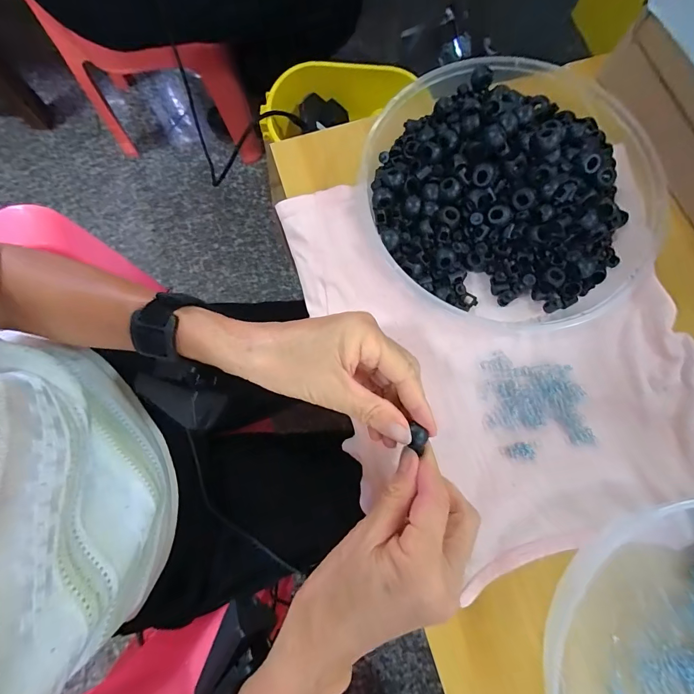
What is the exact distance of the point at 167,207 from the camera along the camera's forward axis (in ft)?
2.923

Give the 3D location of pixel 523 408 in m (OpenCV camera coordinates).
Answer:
(0.137, 0.047, 0.282)

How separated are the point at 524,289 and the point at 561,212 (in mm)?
62

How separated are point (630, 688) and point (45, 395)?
1.393ft

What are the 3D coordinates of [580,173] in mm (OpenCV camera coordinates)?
(181, -135, 282)

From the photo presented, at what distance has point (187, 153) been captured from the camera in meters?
0.911

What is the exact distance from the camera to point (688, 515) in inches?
10.31

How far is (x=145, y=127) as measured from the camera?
937 millimetres

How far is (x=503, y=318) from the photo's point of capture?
0.301 metres

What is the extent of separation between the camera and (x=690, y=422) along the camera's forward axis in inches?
11.03

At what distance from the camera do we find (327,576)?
0.207m

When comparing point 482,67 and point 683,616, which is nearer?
point 683,616

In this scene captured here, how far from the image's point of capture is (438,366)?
291 mm

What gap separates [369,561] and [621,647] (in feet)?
0.668

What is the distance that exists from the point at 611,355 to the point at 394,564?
23.8cm

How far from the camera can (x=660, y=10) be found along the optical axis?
0.279 meters

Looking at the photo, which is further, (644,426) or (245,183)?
(245,183)

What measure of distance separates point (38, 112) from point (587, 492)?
1.353 m

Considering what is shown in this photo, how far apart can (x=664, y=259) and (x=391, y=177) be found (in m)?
0.292

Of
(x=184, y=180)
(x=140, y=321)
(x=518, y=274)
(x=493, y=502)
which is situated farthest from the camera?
(x=184, y=180)

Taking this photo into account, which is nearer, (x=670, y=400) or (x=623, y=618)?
(x=623, y=618)

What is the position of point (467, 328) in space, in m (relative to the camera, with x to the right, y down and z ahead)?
(0.100, -0.015, 0.298)

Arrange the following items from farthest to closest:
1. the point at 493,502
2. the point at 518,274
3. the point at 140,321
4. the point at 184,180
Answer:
the point at 184,180 > the point at 518,274 > the point at 493,502 > the point at 140,321
